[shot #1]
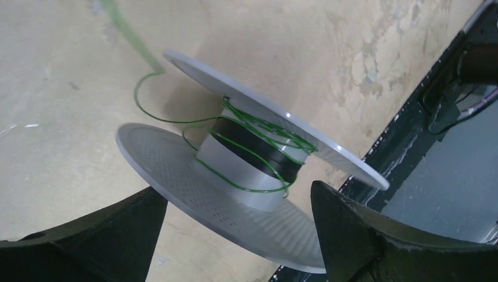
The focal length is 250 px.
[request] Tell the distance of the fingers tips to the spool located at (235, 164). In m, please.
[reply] I'd put it at 0.025 meters.
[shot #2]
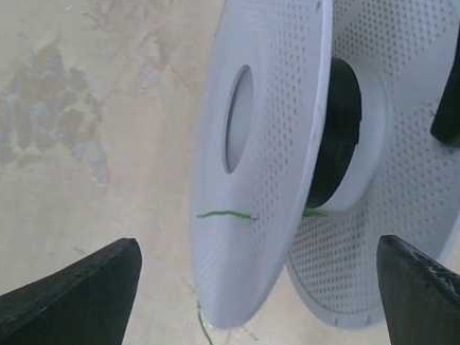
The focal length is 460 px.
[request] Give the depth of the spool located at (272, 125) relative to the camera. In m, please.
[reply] The depth is 0.171 meters.
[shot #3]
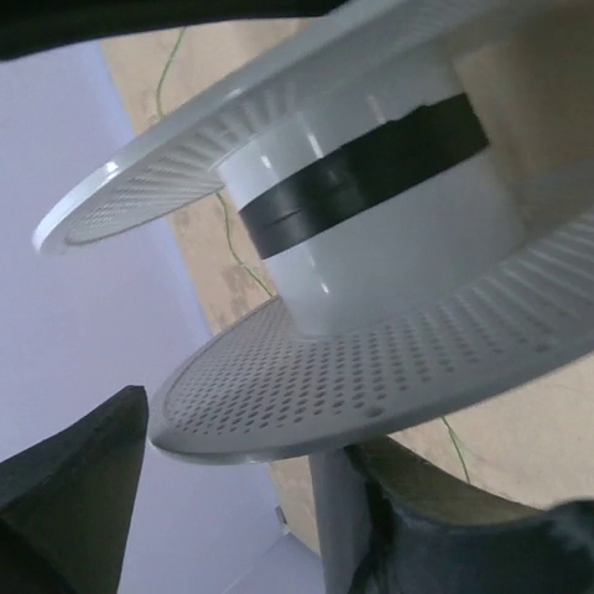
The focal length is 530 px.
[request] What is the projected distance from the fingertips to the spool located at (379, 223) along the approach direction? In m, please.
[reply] Approx. 0.014 meters.
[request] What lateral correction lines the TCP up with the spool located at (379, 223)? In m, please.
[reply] Roughly 0.036 meters right for the spool located at (379, 223).
